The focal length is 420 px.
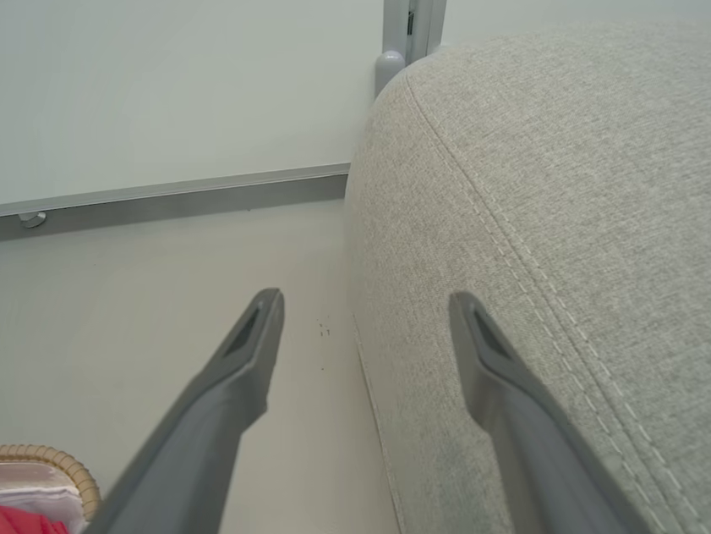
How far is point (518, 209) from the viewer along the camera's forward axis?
0.561 feet

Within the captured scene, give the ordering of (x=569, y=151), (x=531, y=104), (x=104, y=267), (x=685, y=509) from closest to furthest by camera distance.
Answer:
1. (x=685, y=509)
2. (x=569, y=151)
3. (x=531, y=104)
4. (x=104, y=267)

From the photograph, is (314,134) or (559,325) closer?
(559,325)

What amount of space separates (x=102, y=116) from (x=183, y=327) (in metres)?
0.286

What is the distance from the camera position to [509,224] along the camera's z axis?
17.0cm

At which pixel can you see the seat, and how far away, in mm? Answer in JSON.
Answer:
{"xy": [655, 218], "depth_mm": 146}

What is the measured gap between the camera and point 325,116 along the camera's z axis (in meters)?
0.572

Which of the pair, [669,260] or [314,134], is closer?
[669,260]

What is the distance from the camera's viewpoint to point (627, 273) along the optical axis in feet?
0.452

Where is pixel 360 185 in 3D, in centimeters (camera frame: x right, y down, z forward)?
(0.4, -5.7, 29.0)

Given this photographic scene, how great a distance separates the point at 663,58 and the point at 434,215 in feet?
0.488

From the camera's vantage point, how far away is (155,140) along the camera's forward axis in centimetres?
54.7

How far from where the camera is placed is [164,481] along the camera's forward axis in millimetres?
60

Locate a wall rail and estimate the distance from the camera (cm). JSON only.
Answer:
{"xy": [89, 200], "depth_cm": 59.1}

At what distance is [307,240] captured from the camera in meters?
0.621

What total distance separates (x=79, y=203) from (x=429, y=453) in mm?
619

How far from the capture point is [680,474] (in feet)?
0.344

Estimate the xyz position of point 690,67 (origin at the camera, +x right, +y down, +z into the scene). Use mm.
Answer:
(169, -101, 204)

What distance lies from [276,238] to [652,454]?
56.2cm
